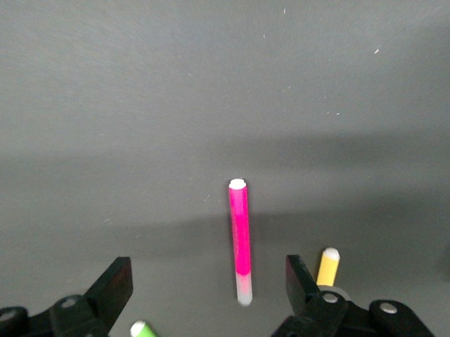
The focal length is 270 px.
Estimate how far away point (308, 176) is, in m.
0.247
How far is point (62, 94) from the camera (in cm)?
22.6
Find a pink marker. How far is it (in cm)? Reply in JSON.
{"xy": [240, 236], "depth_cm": 25.1}
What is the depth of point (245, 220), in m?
0.248
